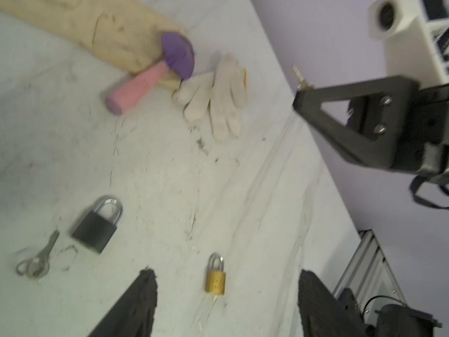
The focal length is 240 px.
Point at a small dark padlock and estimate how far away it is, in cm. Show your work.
Position in the image: (95, 230)
Endpoints: (88, 213), (114, 231)
Apparent size = sqrt((114 - 88)**2 + (231 - 213)**2) = 32 px
Real size ~ 3.1 cm
Depth = focal length * real size / apparent size = 240 * 3.1 / 32 = 23.2 cm
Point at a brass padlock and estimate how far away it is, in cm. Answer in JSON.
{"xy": [216, 272], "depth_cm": 31.4}
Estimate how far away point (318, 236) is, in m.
0.497
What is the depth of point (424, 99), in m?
0.185
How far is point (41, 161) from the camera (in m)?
0.246
